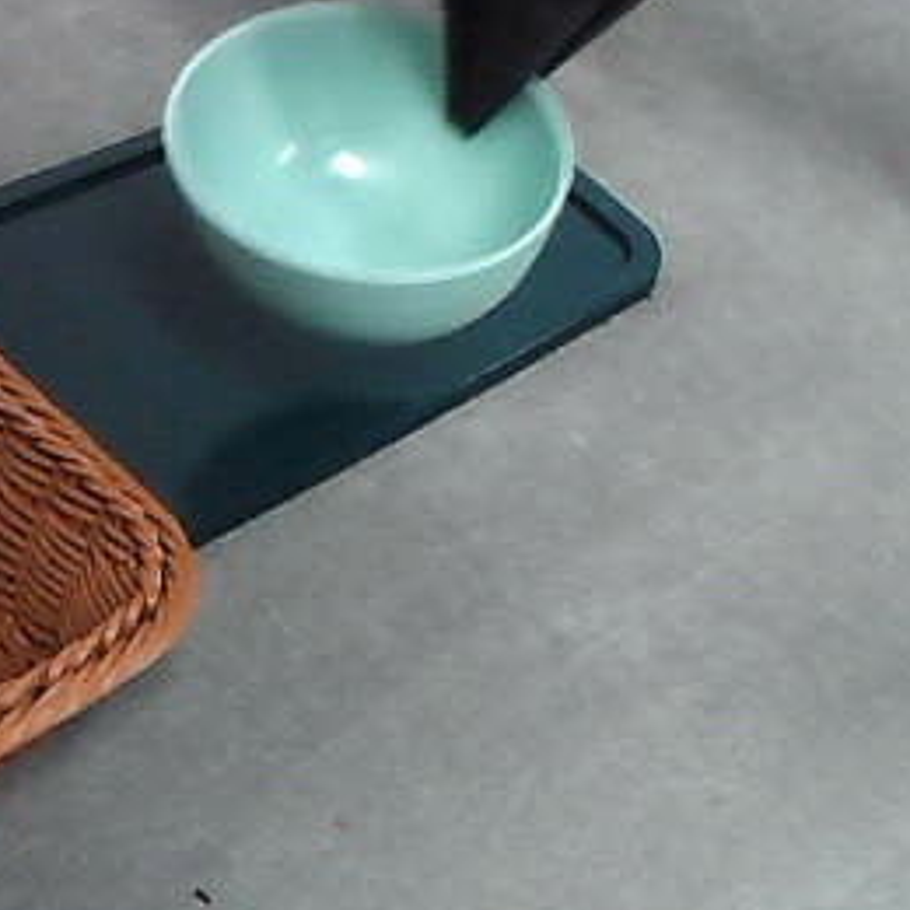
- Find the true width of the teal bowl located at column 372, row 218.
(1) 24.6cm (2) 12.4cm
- 2
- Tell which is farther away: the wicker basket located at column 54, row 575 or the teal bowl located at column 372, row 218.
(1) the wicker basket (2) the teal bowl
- 2
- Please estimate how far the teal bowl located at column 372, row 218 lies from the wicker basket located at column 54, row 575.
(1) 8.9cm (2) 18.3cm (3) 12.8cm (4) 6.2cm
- 2
